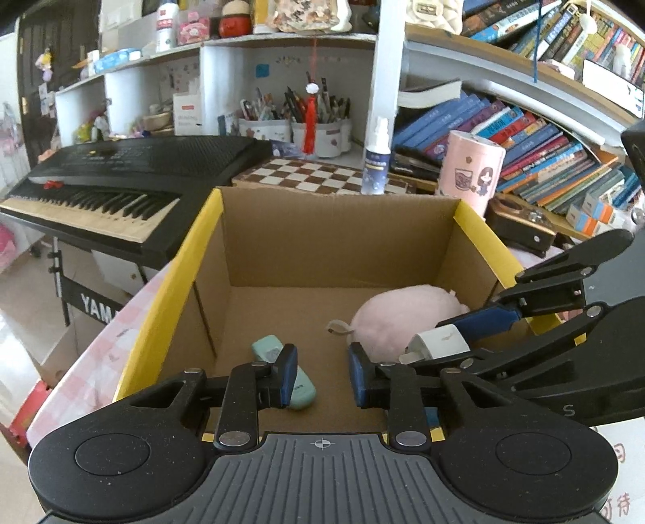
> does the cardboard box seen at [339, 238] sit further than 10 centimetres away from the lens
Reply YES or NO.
YES.
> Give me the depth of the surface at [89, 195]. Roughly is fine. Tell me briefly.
Depth: 48 centimetres.
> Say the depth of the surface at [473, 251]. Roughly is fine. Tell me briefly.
Maybe 24 centimetres.
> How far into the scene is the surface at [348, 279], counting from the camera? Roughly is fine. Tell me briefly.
Maybe 32 centimetres.
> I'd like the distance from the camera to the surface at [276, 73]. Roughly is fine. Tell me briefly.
I'd estimate 70 centimetres.
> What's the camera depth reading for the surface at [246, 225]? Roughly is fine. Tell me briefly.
Approximately 27 centimetres.
